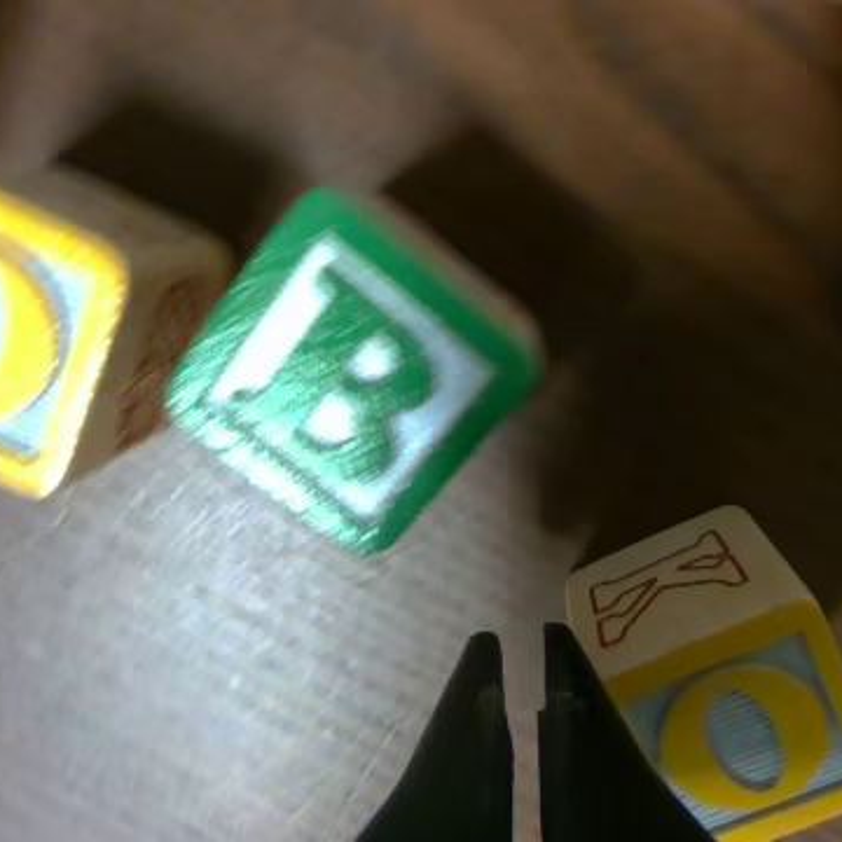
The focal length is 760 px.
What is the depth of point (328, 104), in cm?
10.2
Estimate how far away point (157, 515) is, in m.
0.117
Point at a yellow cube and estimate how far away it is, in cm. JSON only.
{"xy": [698, 618], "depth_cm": 9.2}
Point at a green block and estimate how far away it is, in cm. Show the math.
Position in the image: (359, 366)
Endpoints: (237, 279), (466, 457)
Size in the image = √((466 - 237)² + (457 - 279)²) = 290 px
Physical size ≈ 3.0 cm
Distance from the camera = focal length · physical size / size in the image = 760 · 3.0 / 290 = 7.9 cm
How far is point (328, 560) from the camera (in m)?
0.118
